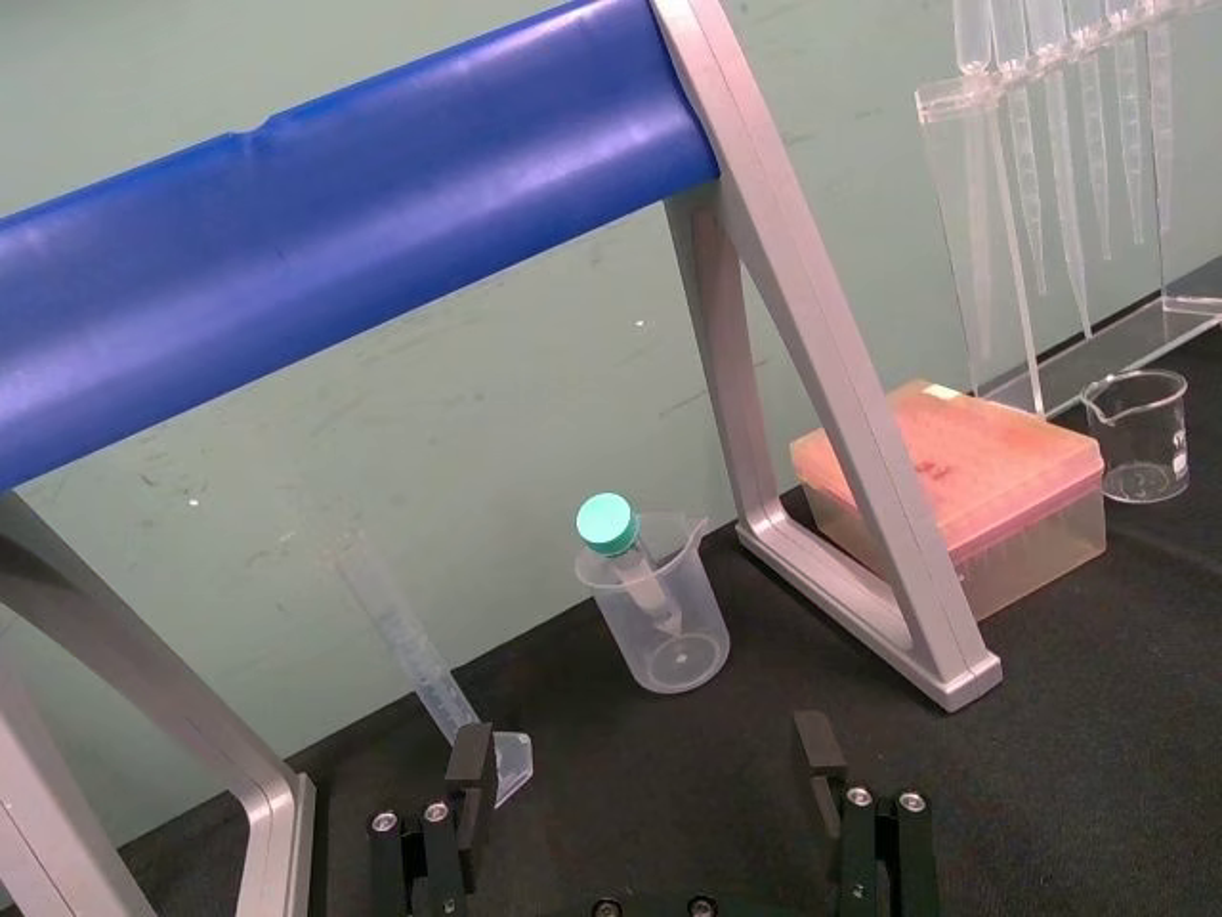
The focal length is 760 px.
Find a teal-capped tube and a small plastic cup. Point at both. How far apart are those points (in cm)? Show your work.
Teal-capped tube: pixel (611, 533), depth ≈ 29.0 cm
Small plastic cup: pixel (663, 627), depth ≈ 31.8 cm
Gap across the image ≈ 4.7 cm
Depth gap = 31.8 − 29.0 = 2.8 cm
Straight-line distance = √(gap across the image² + depth gap²) = √(4.7² + 2.8²) = 5.5 cm
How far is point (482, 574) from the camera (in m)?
0.713
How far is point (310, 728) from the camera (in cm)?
73.0
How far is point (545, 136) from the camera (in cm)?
24.3
